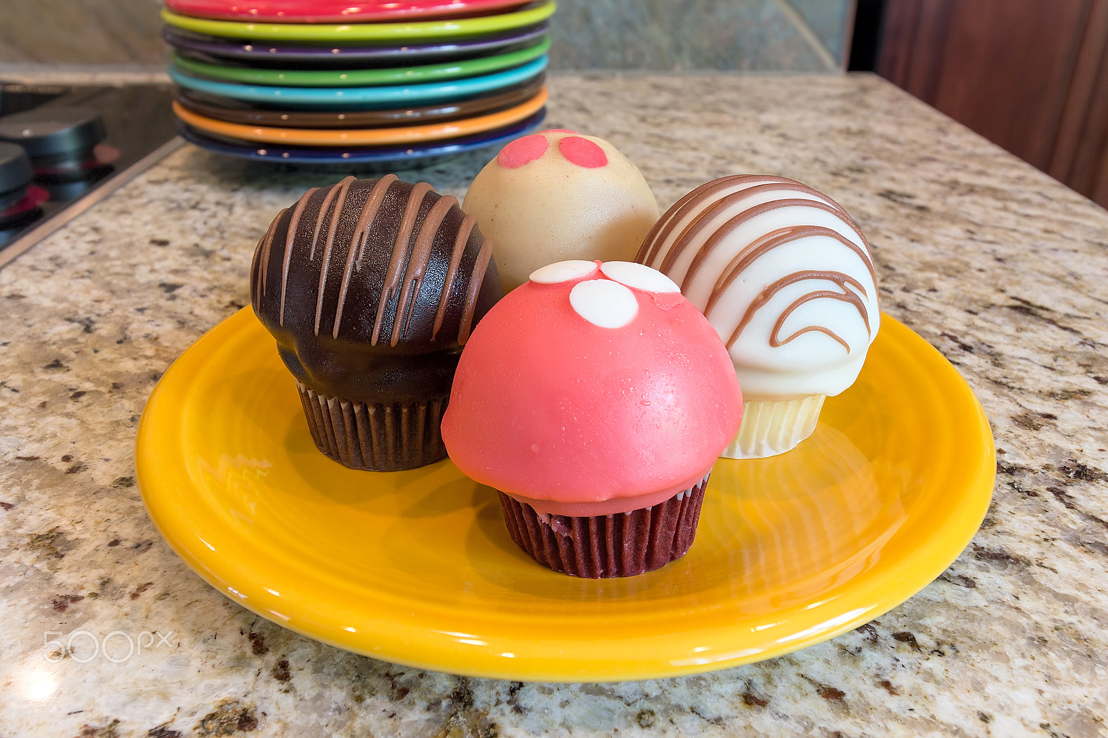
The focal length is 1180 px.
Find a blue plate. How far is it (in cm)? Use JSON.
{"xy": [362, 94], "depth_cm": 69.0}
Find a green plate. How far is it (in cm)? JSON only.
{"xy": [359, 73], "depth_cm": 69.0}
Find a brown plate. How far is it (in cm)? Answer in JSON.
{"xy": [354, 117], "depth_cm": 70.2}
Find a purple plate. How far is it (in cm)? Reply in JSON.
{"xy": [344, 54], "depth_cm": 67.9}
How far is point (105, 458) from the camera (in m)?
0.513
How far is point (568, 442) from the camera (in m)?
0.432
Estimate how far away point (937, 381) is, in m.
0.522
